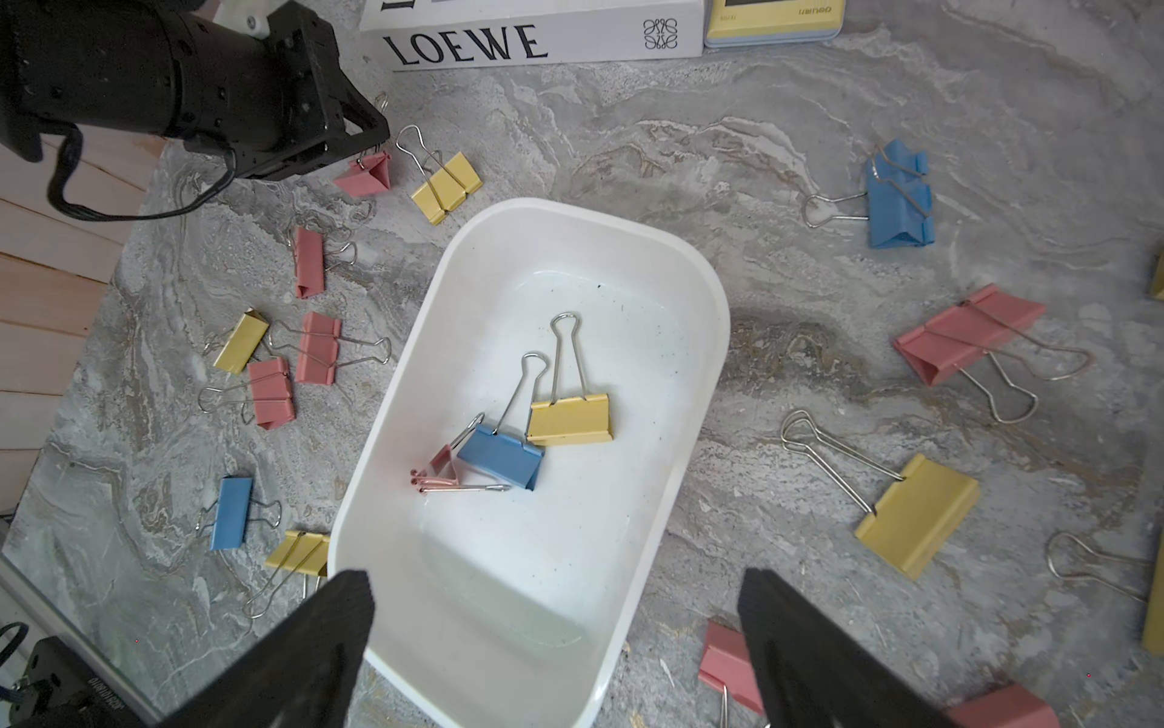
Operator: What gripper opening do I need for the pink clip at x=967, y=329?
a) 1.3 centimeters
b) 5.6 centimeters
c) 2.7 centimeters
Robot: c) 2.7 centimeters
